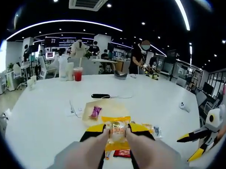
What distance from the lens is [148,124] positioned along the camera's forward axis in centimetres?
31.1

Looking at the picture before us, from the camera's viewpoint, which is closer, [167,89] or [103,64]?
[167,89]

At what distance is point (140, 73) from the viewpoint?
1.489 meters

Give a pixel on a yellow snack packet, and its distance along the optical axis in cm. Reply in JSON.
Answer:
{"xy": [117, 135], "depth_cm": 10.1}

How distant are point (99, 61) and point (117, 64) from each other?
7.136ft

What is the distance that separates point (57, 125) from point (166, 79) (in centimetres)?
197.5

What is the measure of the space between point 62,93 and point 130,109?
1.491 feet

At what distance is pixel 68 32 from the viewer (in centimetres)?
364.0

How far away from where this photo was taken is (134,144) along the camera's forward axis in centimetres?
6.3

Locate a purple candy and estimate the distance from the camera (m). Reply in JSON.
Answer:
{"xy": [95, 112], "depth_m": 0.320}

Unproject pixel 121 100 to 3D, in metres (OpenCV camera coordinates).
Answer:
(0.052, 0.101, 0.496)

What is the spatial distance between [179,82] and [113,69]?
4.208 meters

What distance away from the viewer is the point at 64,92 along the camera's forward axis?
47.1 centimetres

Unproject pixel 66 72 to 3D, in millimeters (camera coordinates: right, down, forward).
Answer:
(-438, -116, 634)

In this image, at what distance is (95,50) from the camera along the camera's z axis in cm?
366.2

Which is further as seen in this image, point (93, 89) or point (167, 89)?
point (167, 89)

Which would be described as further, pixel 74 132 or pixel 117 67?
pixel 117 67

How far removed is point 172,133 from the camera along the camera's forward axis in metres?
0.238

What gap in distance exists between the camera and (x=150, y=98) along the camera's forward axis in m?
0.558
